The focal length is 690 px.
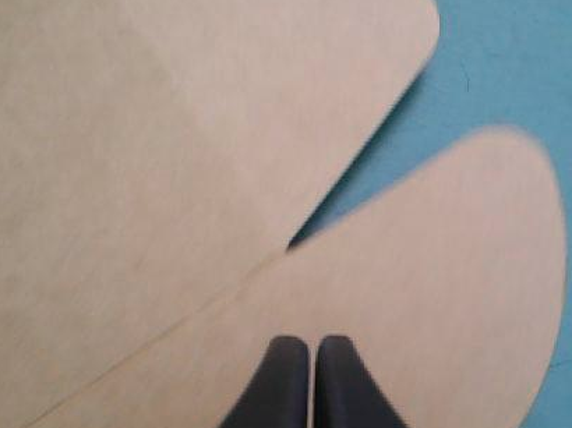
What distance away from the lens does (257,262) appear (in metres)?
0.241

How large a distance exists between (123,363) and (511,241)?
14.2 cm

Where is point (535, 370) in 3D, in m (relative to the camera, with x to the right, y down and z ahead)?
(0.091, 0.057, 0.251)

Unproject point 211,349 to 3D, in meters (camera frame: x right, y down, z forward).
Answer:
(-0.025, 0.045, 0.231)

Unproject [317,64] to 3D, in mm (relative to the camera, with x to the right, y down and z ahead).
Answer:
(12, -57, 263)

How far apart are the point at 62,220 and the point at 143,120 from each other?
0.046 metres

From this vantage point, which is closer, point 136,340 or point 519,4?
point 136,340

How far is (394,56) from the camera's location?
28.0 cm

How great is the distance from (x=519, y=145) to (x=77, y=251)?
6.78 inches

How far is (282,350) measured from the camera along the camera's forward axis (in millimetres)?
111

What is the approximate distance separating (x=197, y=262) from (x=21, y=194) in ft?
0.215

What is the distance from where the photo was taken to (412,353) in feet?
0.768

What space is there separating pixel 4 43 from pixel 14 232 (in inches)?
2.82

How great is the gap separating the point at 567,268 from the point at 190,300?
141mm

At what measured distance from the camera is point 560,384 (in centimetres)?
25.0

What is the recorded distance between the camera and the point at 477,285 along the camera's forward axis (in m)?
0.243

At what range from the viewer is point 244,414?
9.1 centimetres

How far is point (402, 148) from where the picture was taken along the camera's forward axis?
10.75 inches

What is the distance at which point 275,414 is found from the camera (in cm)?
9.1
